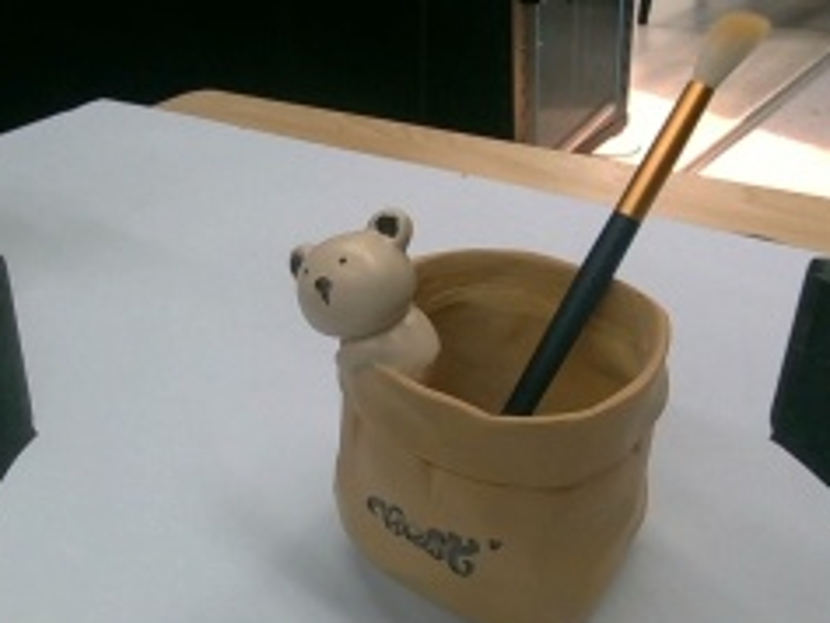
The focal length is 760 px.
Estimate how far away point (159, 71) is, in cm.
140.5
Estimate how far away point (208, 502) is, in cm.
24.9
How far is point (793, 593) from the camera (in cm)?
19.5
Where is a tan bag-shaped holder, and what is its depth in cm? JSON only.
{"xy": [502, 435], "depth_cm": 15.6}
